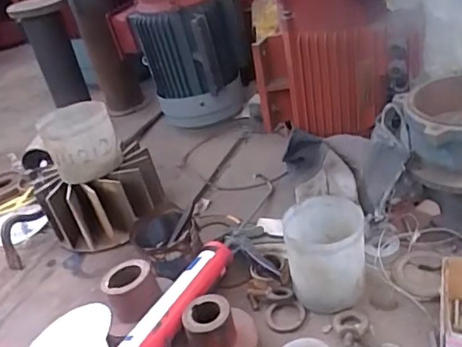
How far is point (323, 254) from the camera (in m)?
0.71
